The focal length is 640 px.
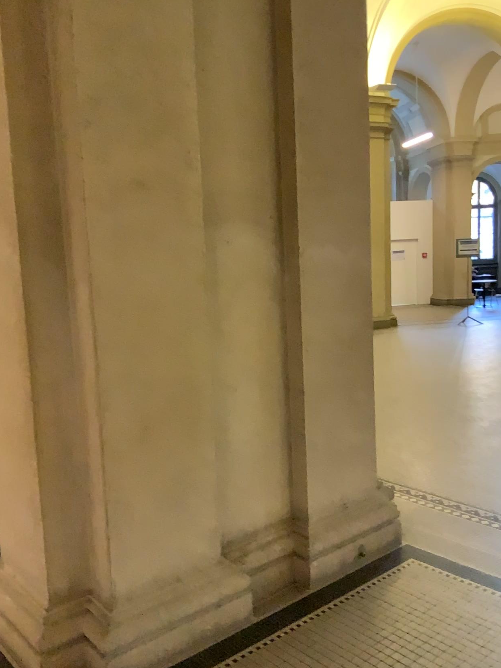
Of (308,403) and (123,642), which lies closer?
(123,642)

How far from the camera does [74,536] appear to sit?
102 inches

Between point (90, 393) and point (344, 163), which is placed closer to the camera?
point (90, 393)

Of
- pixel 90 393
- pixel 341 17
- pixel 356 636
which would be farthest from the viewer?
pixel 341 17

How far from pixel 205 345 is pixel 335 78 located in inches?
55.9

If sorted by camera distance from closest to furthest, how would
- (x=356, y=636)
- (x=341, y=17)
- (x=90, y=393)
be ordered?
1. (x=90, y=393)
2. (x=356, y=636)
3. (x=341, y=17)

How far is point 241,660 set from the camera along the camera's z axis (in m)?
2.56

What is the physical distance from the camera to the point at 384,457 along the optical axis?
4915mm

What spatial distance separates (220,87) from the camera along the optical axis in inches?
111

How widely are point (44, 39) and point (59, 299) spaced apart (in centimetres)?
93

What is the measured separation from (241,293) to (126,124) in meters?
0.92

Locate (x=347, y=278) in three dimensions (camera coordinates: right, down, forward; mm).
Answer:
(490, -279, 3247)

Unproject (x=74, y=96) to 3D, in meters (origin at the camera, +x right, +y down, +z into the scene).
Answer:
(-0.62, -0.84, 2.29)

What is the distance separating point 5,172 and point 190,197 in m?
0.72

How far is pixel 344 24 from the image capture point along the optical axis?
3059mm

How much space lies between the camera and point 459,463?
4.71m

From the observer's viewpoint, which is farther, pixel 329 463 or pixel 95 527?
pixel 329 463

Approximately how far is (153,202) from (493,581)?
7.75ft

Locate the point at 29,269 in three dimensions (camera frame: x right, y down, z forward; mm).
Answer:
(-831, -242, 2429)

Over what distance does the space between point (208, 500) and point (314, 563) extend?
0.68 meters

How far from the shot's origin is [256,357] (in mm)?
3047

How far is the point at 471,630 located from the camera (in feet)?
8.84

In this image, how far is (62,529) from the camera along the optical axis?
2580 mm
